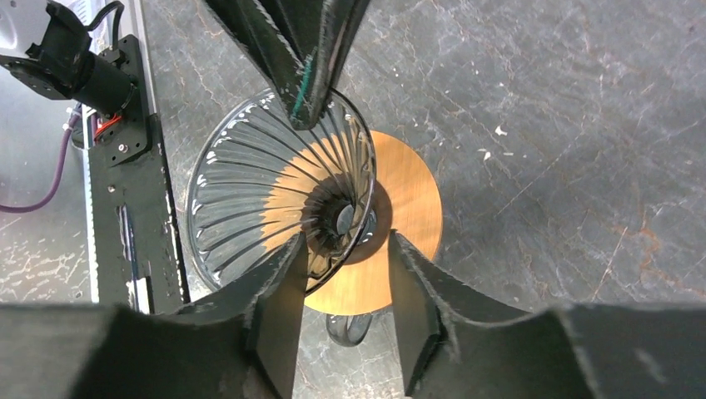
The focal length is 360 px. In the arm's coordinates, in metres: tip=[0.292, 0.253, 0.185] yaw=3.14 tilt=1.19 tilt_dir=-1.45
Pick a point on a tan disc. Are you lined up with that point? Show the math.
Tan disc: pixel (354, 294)
Going straight down, the gripper lands at: (411, 273)
Gap right in the image ≈ -0.019 m
Gap up in the image ≈ -0.020 m
Image right, in the arm's axes = (cos(yaw), sin(yaw)) = (cos(3.14), sin(3.14)) = (-1.000, 0.002)
Image up, in the arm's axes = (-sin(yaw), cos(yaw)) = (-0.002, -1.000)
Move = gap right × image right + gap up × image up = -0.019 × (-1.000, 0.002) + (-0.020) × (-0.002, -1.000) = (0.019, 0.020) m
Target = tip + move = (0.292, 0.253) + (0.019, 0.020) = (0.311, 0.273) m
Distance to move = √(0.019² + 0.020²) = 0.028 m
Lined up (within 0.02 m)? 0.028 ≥ 0.02, so no
